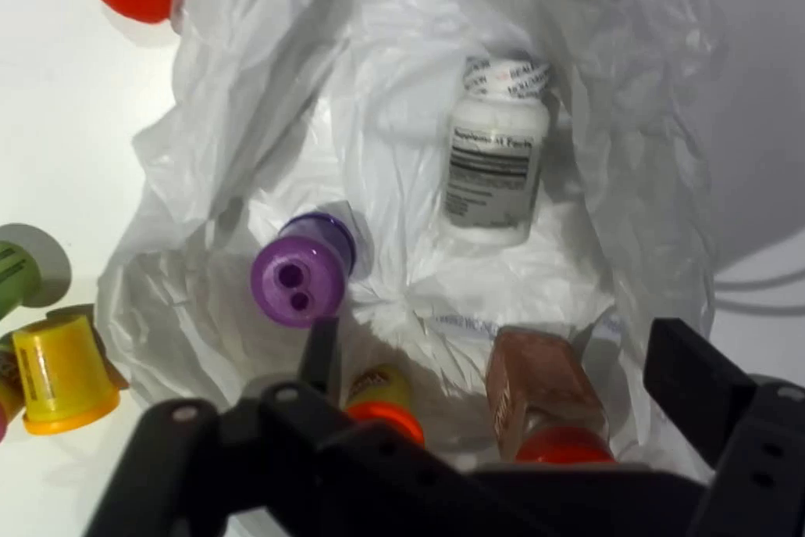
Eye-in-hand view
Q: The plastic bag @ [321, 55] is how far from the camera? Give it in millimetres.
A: The camera is 273 mm from the plastic bag @ [321, 55].
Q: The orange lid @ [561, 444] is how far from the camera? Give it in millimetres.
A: The camera is 242 mm from the orange lid @ [561, 444].
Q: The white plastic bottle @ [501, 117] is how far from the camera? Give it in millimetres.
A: The camera is 252 mm from the white plastic bottle @ [501, 117].
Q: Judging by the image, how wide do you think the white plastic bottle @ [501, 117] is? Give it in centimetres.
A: I'd say 4.1 cm.
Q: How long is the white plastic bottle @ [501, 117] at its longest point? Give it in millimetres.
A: Approximately 83 mm.
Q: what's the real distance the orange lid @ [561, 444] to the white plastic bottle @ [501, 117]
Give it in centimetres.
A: 14.3 cm or so.
